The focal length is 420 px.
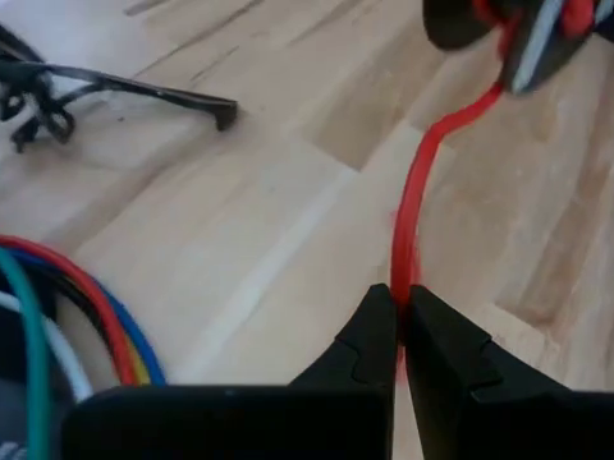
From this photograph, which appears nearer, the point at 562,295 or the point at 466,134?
the point at 562,295

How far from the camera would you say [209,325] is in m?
0.173

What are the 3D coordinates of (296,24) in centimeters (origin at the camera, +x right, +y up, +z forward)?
(-0.7, 13.9, 28.2)

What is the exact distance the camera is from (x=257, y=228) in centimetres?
19.9

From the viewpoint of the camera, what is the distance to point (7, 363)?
13.3cm

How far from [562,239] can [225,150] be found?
0.628ft

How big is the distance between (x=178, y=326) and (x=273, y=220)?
6.4cm

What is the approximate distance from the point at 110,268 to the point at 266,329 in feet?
0.228

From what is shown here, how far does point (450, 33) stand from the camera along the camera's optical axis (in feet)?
0.462

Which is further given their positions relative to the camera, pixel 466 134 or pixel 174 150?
pixel 466 134

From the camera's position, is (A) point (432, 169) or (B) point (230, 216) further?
(A) point (432, 169)

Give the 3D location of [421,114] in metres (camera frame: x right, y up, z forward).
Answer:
(0.072, 0.073, 0.254)

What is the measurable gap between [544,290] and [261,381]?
147 mm

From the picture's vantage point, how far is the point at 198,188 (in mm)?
206

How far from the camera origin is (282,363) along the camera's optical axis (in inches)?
6.63

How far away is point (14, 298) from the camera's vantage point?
0.154m

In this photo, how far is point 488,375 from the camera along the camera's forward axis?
5.8cm
